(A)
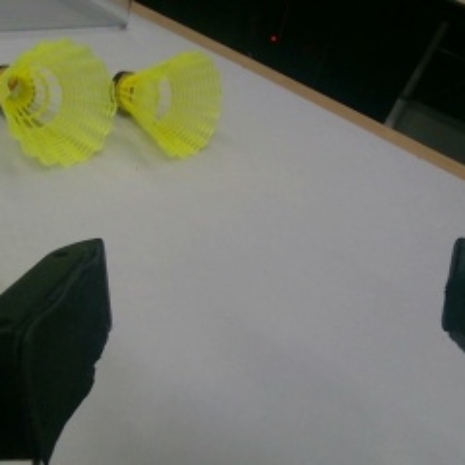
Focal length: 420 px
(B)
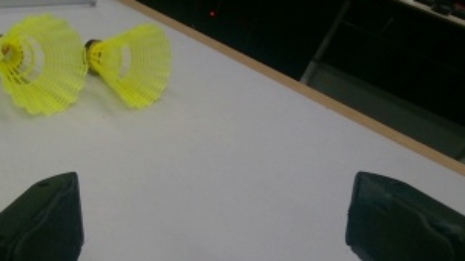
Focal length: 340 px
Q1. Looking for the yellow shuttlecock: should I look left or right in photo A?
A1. left

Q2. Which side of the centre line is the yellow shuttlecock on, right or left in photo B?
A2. left

